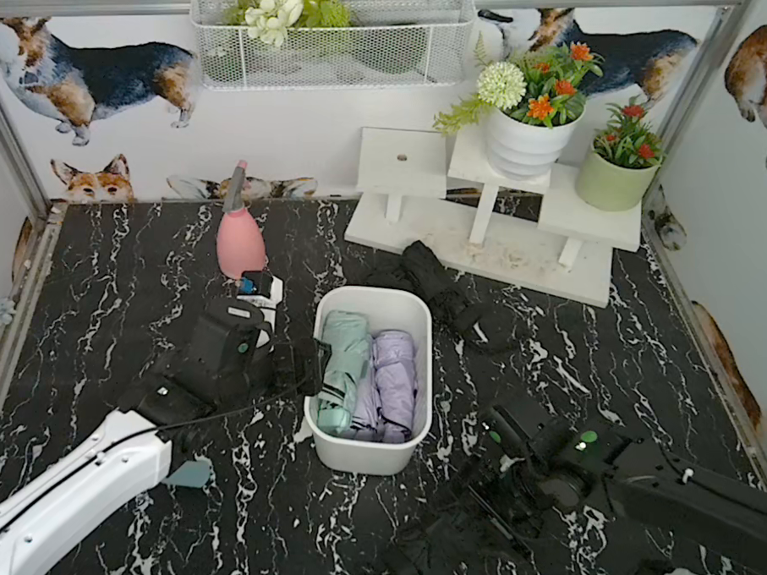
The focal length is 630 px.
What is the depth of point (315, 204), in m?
1.246
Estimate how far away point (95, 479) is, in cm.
50.4
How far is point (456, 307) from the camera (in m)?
1.036
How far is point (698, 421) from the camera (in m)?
0.950
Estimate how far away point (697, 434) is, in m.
0.929
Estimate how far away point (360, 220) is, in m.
1.192
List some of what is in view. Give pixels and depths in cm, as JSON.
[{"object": "green pot red flowers", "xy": [616, 168], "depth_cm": 93.7}]
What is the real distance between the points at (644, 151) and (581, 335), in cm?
31.1
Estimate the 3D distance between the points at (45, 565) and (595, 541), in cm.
69.8
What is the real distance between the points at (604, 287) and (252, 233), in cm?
61.7
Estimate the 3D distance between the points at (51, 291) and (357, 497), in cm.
63.8
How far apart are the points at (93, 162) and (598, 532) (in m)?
1.036
